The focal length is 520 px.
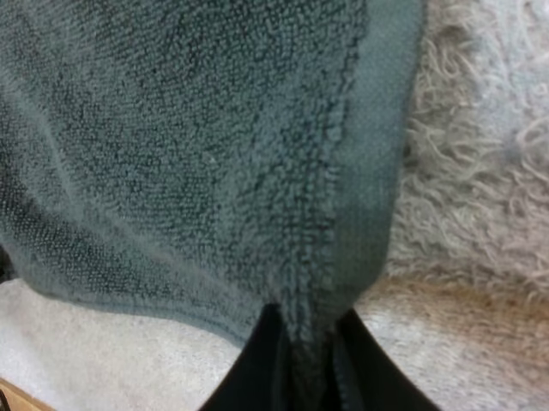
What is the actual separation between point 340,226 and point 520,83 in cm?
4.3

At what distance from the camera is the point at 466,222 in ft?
0.344

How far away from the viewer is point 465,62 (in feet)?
0.310

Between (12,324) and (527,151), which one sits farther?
(12,324)

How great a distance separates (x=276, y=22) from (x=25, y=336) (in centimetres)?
27.0

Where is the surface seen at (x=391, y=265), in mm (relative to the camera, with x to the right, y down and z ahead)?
(26, 12, 121)

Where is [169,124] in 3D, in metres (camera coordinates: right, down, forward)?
(-0.031, -0.025, 0.147)

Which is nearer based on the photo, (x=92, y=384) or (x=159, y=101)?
(x=159, y=101)

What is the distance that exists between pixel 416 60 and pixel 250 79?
0.041 m

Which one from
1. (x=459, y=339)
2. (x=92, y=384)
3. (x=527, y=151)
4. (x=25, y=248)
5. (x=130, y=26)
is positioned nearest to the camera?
(x=527, y=151)

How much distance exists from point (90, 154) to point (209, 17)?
74 mm

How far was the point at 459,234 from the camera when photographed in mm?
106

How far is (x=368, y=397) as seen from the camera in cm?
7.0

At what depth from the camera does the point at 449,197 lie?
0.345 ft

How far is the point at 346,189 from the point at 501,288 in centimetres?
3.7

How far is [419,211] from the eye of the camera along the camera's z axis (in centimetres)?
11.1

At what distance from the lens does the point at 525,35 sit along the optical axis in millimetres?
87

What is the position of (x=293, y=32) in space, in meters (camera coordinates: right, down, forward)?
(0.003, -0.039, 0.113)

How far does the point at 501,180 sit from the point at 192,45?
3.16 inches

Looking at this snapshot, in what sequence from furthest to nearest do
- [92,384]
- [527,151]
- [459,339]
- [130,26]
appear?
[92,384] > [130,26] > [459,339] > [527,151]

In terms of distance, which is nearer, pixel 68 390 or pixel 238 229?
pixel 238 229

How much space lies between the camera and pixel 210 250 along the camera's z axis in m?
0.144

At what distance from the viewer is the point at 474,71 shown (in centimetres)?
9.5
